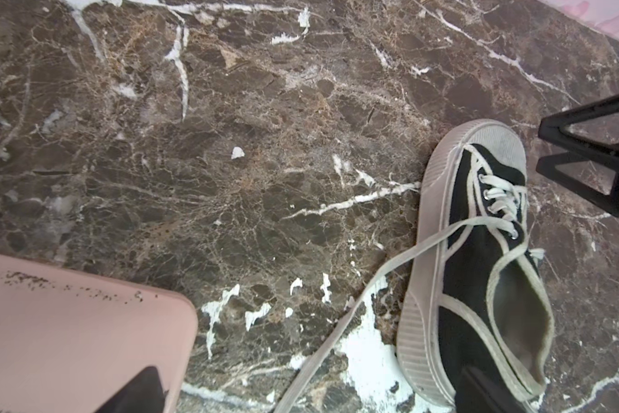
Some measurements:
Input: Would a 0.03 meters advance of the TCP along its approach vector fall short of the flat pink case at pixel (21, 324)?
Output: Yes
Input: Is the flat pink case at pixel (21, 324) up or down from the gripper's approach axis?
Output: Down
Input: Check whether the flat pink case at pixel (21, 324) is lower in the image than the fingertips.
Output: No
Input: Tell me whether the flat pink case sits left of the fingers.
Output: Yes
